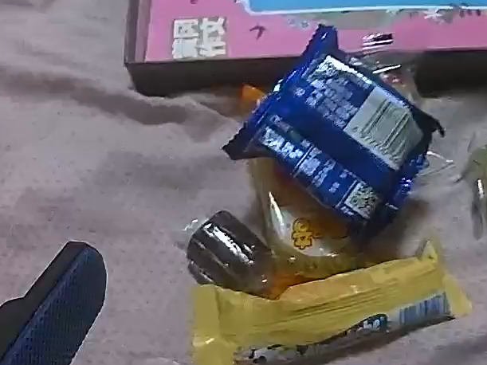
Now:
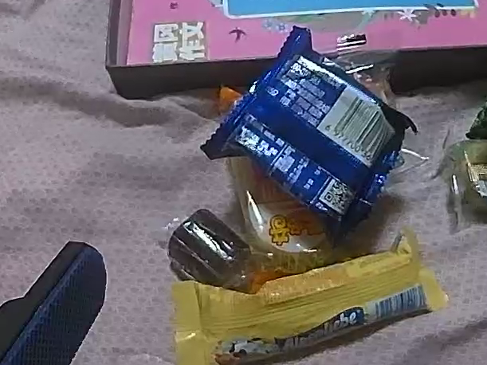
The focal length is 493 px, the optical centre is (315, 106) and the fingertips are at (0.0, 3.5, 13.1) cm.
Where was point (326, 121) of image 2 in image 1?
[353, 123]
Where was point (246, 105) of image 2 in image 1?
[270, 105]
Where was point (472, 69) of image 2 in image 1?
out of view
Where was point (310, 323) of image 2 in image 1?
[333, 329]
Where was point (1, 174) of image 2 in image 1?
[14, 172]
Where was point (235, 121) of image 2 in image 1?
[259, 121]
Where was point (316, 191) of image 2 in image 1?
[342, 195]
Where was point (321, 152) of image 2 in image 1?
[347, 155]
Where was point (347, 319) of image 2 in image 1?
[371, 326]
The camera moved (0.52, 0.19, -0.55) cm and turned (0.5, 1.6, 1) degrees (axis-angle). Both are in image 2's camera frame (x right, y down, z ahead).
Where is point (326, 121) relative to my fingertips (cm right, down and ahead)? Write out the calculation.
Match in image 1: (353, 123)
Lens distortion: small
With the camera's turn undone = (353, 123) rotated by (-0.5, -1.6, -1) degrees = (340, 127)
Parallax in x = 340 - 326 = 14 px
Pixels from centre = 340 - 315 = 25 px
Depth = (focal length × move right - pixels from centre × move ahead) / parallax = (493 × 0.52 - 25 × (-0.55)) / 14 = (256.36 - (-13.75)) / 14 = 270.11 / 14 = 19.3 cm
Right of the camera = (x - centre x) × depth / focal length = (326 - 315) × 19.3 / 493 = 0.4 cm
Down from the camera = (y - centre y) × depth / focal length = (121 - 106) × 19.3 / 493 = 0.6 cm
Offset = (right, down, depth) - fingertips = (0.4, 0.6, 19.3) - (0.0, 3.5, 13.1) = (0.4, -2.9, 6.2) cm
If I closed now, would that point be between the fingertips? no
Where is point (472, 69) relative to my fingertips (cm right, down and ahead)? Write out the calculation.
Match in image 1: out of view, so can't triangulate
Depth ≈ 26.6 cm
Right of the camera ≈ 8.8 cm
Down from the camera ≈ -2.0 cm
Offset = (right, down, depth) - fingertips = (8.8, -2.0, 26.6) - (0.0, 3.5, 13.1) = (8.8, -5.5, 13.5) cm
If I closed now, would that point be between the fingertips? no
